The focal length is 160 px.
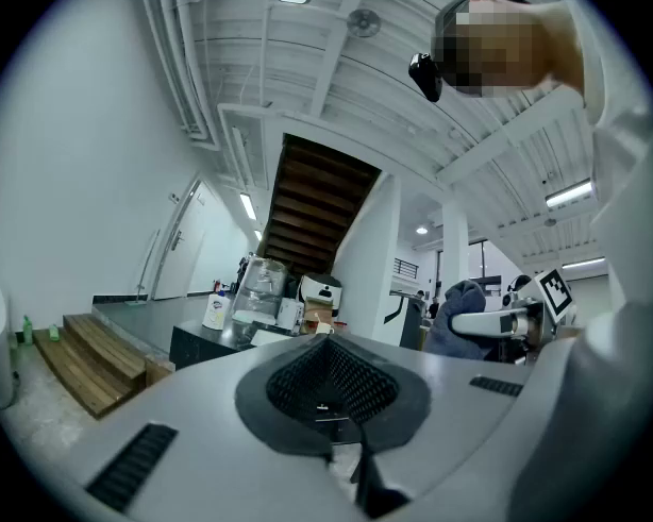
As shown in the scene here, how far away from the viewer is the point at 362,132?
1.350 meters

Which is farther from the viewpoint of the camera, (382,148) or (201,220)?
(201,220)

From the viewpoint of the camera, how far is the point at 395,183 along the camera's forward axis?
1627 millimetres

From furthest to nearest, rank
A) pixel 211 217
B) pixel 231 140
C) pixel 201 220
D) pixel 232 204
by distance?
pixel 232 204 → pixel 211 217 → pixel 201 220 → pixel 231 140

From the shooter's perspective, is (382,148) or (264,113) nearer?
(264,113)

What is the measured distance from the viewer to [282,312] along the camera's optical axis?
161.3 cm

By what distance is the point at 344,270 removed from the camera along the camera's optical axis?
2.454 m

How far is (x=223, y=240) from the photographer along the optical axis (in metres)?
3.550

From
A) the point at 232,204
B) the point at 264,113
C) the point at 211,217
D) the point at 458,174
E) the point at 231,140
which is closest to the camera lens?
the point at 264,113

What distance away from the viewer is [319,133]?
1.340 metres

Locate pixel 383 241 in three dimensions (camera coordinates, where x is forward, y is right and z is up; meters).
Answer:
(1.580, 0.585, 0.194)

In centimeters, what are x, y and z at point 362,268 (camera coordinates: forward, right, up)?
(188.7, 42.6, -9.1)

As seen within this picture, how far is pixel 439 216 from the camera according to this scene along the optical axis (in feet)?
15.893

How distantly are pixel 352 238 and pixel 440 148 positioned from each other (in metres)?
1.697

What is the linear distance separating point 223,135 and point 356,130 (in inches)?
68.09

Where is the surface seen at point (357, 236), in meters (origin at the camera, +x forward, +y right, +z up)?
(2.289, 0.459, 0.357)

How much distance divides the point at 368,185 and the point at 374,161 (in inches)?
17.28

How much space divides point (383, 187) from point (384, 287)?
1.292 meters

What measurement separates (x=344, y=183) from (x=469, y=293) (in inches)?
82.06

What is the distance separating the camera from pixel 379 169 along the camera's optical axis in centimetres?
173.4

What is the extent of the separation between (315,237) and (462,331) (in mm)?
2600

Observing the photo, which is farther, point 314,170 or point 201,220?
point 201,220

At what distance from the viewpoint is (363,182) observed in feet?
6.428
